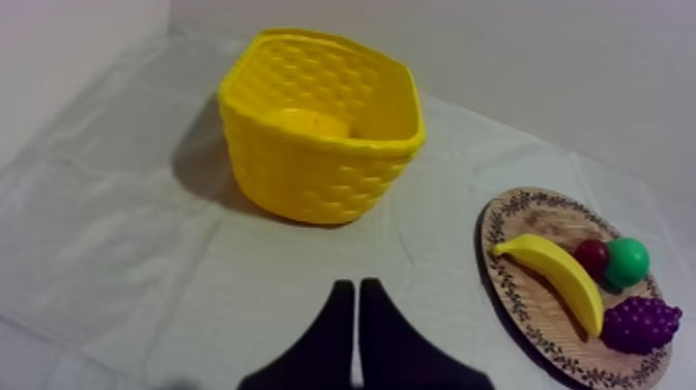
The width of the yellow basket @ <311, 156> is 17 cm.
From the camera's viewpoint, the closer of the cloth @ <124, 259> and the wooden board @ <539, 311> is the cloth.
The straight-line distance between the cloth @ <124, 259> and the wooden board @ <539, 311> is 40 cm.
